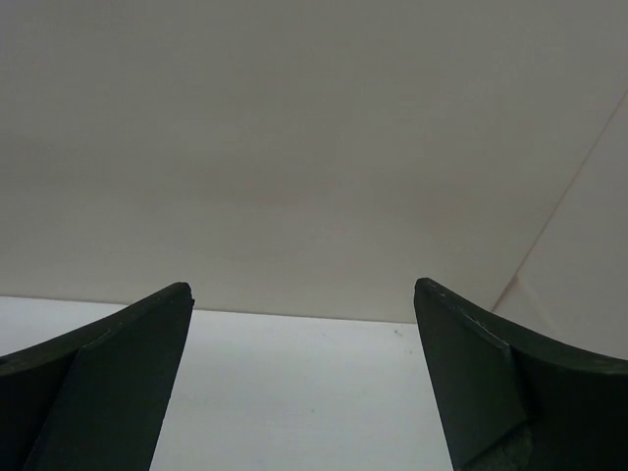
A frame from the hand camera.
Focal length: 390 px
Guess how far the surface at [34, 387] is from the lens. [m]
0.067 m
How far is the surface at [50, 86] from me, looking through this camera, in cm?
43.3 cm
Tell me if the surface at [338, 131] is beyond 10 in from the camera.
yes
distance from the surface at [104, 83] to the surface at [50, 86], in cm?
6.1 cm
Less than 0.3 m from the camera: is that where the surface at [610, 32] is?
no
